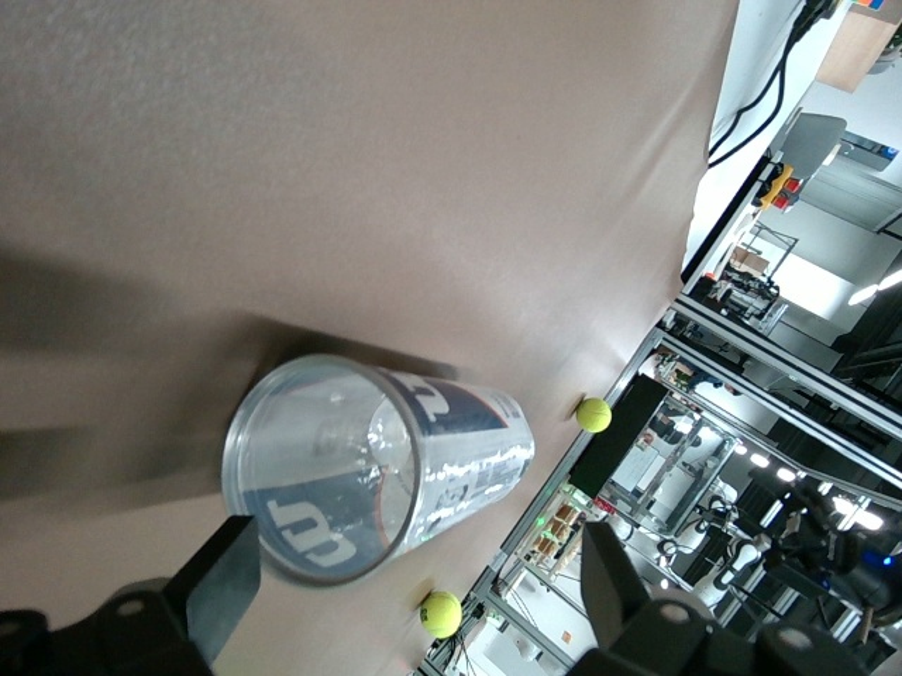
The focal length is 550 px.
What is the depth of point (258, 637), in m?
0.337
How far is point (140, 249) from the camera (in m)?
0.127
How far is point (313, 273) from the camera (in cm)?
18.5
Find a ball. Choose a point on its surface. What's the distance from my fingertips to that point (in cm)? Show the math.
Where the fingertips would meet: at (421, 550), depth ~ 16.4 cm
Ball: at (440, 611), depth ~ 87.2 cm
Ahead = object depth - fingertip depth = 87.2 - 16.4 = 70.8 cm
Right of the fingertips ~ -1.4 cm
Down from the fingertips ~ 36.8 cm
Total distance = sqrt(ahead**2 + right**2 + down**2) = sqrt(70.8**2 + (-1.4)**2 + 36.8**2) = 79.8 cm
